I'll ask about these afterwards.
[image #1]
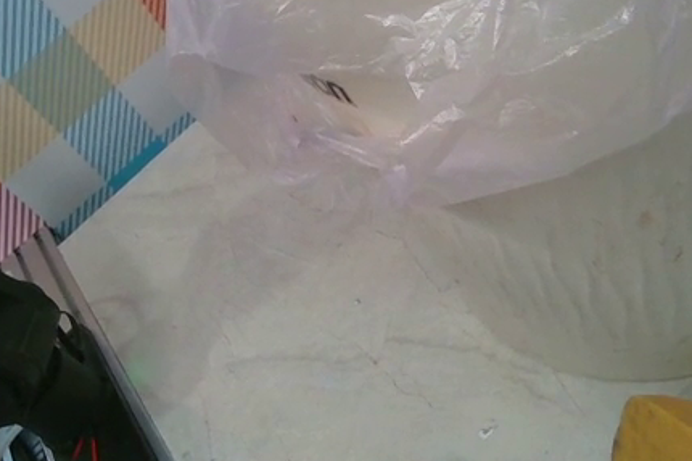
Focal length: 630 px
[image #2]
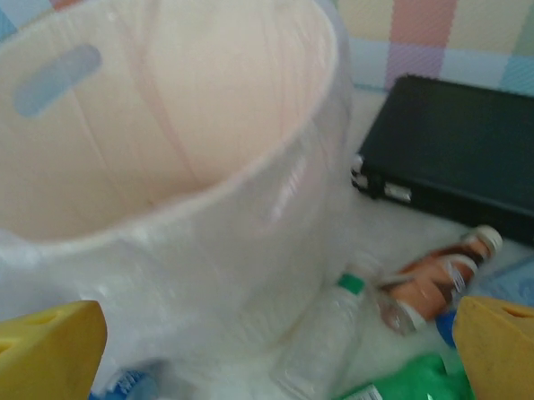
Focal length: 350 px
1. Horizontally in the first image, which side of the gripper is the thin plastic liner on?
right
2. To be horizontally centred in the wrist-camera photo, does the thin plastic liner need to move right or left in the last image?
right
